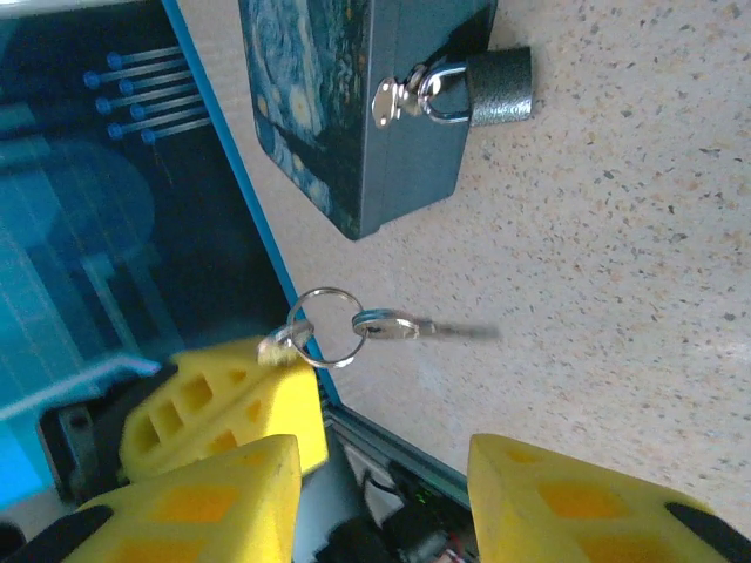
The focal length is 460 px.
Q1. Question for the scene: gripper goes 8 cm ahead in its facing direction — is the silver hasp still beyond it? Return a boolean.
A1. true

Q2. How far is the dark blue swirl-patterned rectangular box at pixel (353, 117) from the end of the gripper fingers?
A2. The gap from the gripper tips to the dark blue swirl-patterned rectangular box is around 16.2 cm.

Q3. To grab the silver hasp, do I steer left or right?
A3. From the hand's current position, the silver hasp is to the right.

Q4. how far do my fingers have to go to hit the tiny dark grey metal padlock, each way
A4. Getting the fingertips onto the tiny dark grey metal padlock requires moving 5.2 cm to the right, 6.1 cm up and 15.4 cm forward.

Q5. you need to point at the silver hasp - up or down in your camera picture?
A5. For the jaws to point directly at the silver hasp, the camera frame direction is up.

